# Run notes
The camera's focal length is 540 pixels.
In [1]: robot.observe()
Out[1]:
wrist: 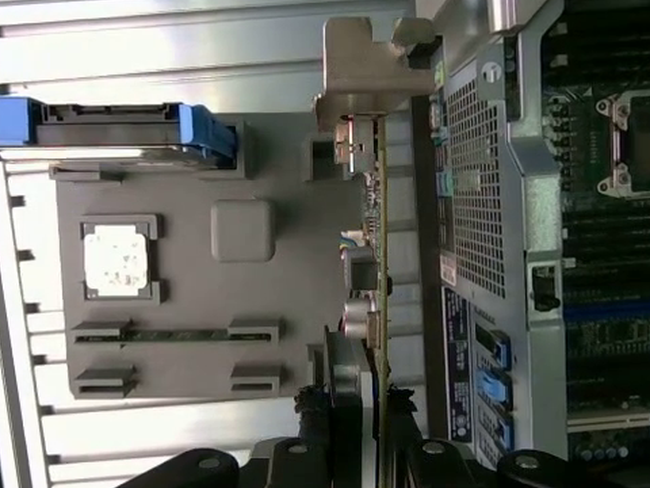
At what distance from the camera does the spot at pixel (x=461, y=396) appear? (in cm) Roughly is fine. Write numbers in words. thirty-nine centimetres
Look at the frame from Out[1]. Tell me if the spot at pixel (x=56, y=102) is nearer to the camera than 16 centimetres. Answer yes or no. no
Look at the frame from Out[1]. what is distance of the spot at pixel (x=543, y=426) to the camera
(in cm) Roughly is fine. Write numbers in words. twenty-four centimetres
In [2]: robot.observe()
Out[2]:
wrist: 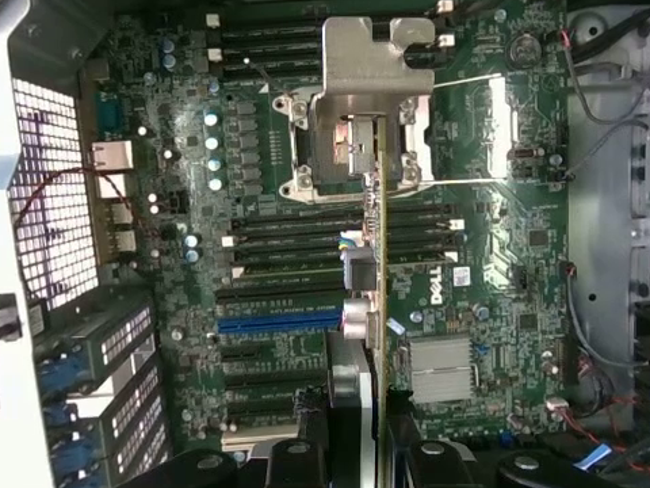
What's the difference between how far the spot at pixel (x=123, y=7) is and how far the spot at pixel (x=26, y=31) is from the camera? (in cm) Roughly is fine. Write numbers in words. ten centimetres
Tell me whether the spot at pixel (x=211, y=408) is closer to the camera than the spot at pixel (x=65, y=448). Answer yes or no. no
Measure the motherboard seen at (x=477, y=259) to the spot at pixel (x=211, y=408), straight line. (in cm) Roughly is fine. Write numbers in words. twenty-one centimetres
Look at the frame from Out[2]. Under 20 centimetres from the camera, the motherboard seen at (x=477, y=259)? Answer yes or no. no
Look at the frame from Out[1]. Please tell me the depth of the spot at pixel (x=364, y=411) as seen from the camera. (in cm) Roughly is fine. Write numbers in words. fourteen centimetres
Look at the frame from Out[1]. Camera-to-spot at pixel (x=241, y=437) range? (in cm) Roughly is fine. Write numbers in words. forty-one centimetres
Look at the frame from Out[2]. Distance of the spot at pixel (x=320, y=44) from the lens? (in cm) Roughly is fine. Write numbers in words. thirty-four centimetres
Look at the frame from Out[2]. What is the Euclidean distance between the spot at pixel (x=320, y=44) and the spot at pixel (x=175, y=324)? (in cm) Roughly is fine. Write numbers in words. twenty-one centimetres
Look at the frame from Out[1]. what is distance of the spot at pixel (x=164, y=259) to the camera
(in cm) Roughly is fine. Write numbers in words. thirty-nine centimetres
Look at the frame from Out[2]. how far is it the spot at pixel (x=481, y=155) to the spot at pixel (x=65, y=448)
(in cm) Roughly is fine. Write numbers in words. twenty-nine centimetres
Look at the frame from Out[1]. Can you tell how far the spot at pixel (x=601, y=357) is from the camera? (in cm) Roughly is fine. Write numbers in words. thirty-nine centimetres
